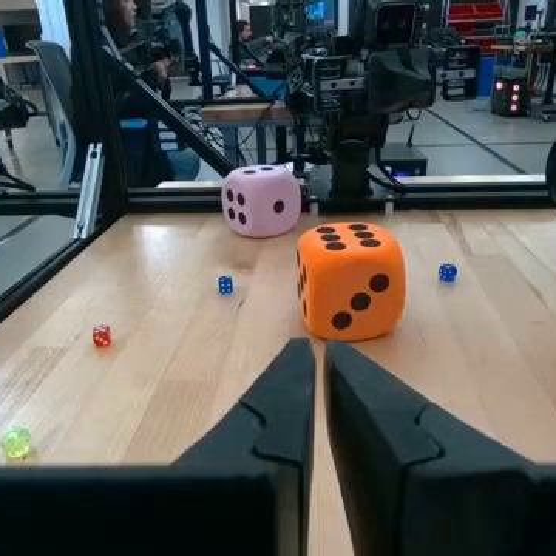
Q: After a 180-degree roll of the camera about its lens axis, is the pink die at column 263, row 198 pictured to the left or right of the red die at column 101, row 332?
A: left
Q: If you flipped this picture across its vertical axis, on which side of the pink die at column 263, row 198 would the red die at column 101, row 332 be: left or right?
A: right
